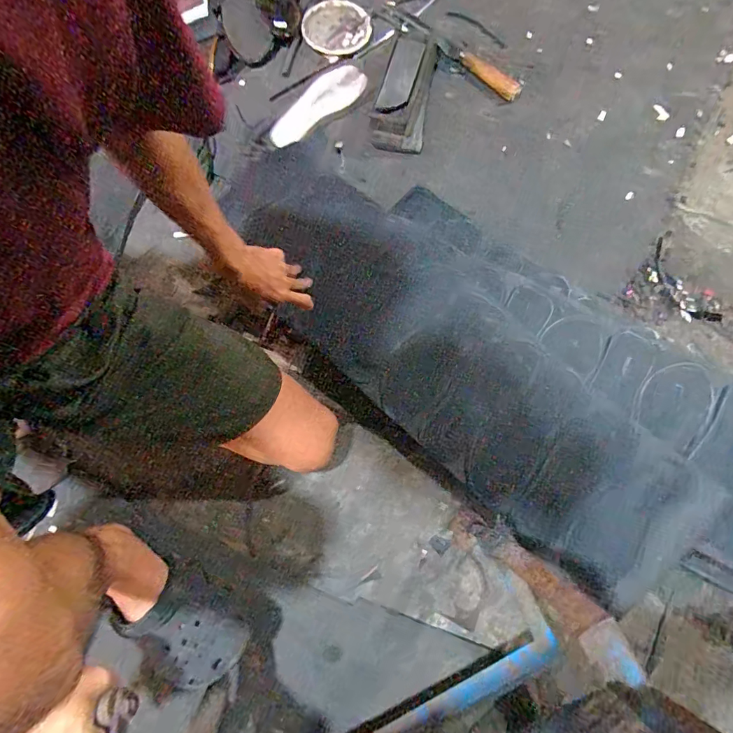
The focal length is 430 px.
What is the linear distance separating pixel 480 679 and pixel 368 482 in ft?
0.982

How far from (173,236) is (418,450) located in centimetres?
60.2

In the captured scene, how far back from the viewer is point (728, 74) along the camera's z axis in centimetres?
90.3

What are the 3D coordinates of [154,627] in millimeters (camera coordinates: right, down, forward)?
(-269, 331, 548)

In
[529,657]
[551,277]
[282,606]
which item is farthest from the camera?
[551,277]

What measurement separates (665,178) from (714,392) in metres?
0.399

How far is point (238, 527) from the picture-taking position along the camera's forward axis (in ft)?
2.209

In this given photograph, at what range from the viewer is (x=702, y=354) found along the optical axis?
765 millimetres

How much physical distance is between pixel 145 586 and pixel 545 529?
0.578 meters

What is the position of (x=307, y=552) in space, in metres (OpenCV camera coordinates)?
(-0.092, 0.290, 0.670)

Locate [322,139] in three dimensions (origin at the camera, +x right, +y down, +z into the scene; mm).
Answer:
(-85, -440, 836)

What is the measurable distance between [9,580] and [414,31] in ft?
3.205

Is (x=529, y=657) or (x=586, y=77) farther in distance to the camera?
(x=586, y=77)

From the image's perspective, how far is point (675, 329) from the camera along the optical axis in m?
0.784

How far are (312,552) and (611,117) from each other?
944 millimetres

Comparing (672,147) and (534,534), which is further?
(672,147)

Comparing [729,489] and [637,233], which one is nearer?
[729,489]

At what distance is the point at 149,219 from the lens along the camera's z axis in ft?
2.631

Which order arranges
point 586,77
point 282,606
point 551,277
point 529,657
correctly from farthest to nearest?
point 586,77, point 551,277, point 282,606, point 529,657

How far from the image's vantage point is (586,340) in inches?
29.46

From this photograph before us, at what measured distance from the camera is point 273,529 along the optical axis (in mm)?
679

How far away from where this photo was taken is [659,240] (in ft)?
2.574

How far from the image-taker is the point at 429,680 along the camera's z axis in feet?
2.042
